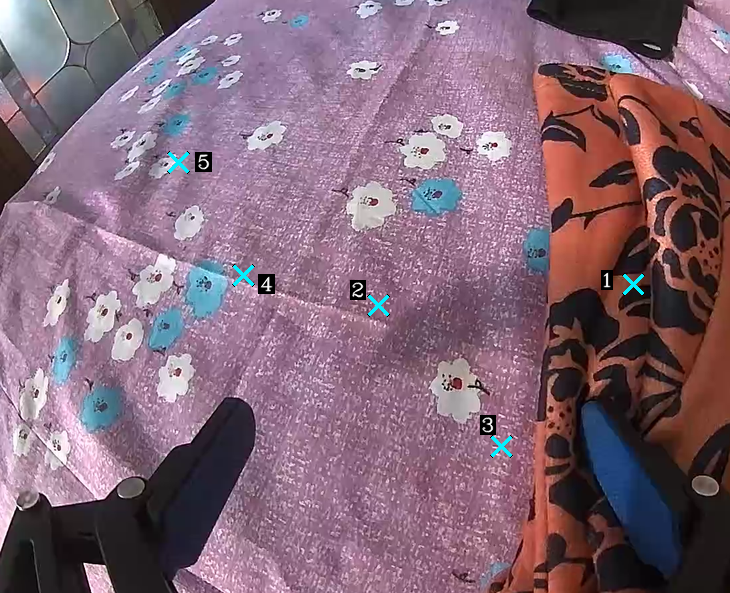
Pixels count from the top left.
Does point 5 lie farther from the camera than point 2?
Yes
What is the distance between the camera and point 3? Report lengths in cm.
12.3 cm
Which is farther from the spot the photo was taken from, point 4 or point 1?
Point 4
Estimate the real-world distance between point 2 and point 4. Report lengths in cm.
6.1 cm
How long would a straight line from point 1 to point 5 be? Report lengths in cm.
24.1 cm
